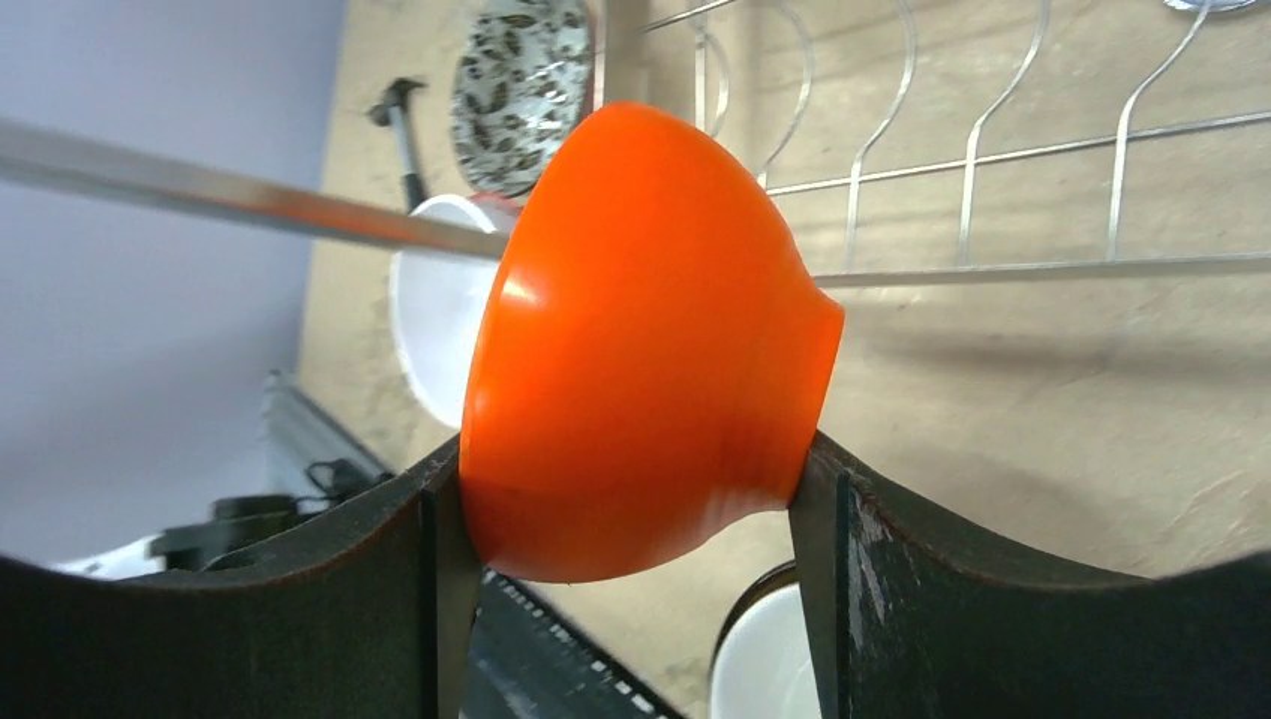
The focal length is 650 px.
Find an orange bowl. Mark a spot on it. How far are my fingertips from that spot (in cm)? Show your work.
Where the fingertips would meet: pixel (640, 436), depth ≈ 15.0 cm
Orange bowl: pixel (664, 325), depth ≈ 10.9 cm
Ahead = object depth − fingertip depth = 10.9 − 15.0 = -4.1 cm
Right of the fingertips ≈ 0.4 cm
Down from the fingertips ≈ -2.3 cm
Distance = √(ahead² + right² + down²) = √((-4.1)² + 0.4² + (-2.3)²) = 4.7 cm
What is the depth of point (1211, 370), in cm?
19.7
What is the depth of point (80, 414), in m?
0.599
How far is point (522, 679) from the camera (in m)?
0.413
